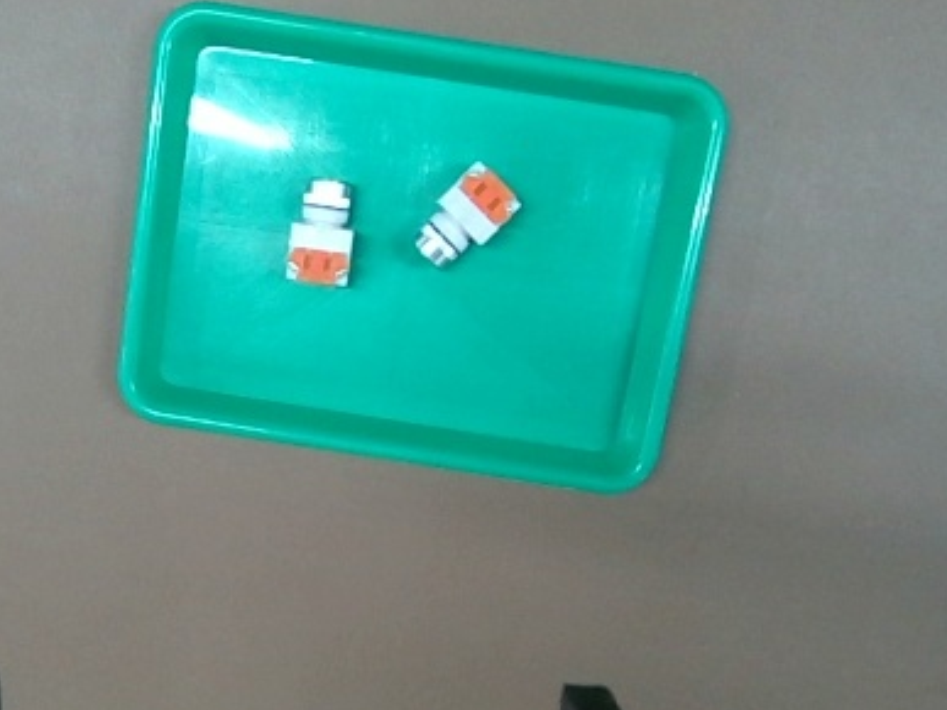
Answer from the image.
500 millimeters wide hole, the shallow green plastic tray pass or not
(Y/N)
Y.
